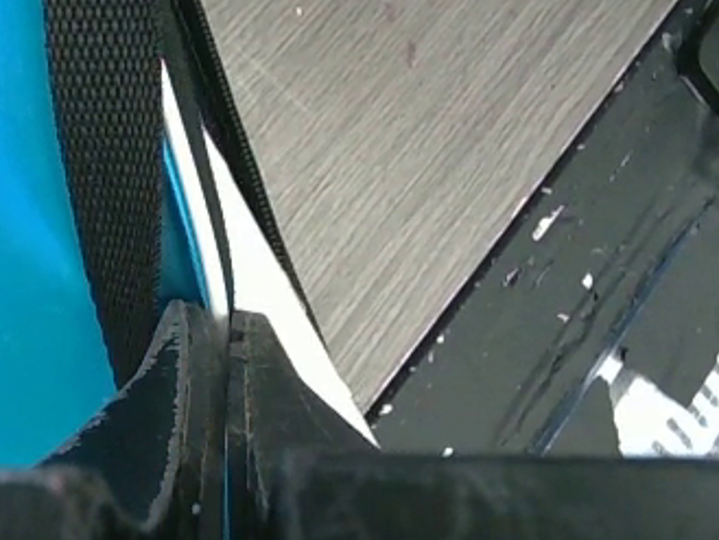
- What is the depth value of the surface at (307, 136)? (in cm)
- Estimated at 27.5 centimeters.
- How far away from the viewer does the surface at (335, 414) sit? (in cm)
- Roughly 9.8 centimeters.
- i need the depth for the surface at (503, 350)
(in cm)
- I'd estimate 31.4 centimeters.
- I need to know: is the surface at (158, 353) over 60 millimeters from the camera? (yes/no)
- Yes.
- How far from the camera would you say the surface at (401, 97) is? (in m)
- Close to 0.291 meters.
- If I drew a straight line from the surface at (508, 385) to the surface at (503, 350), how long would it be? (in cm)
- It comes to 1.3 centimeters.
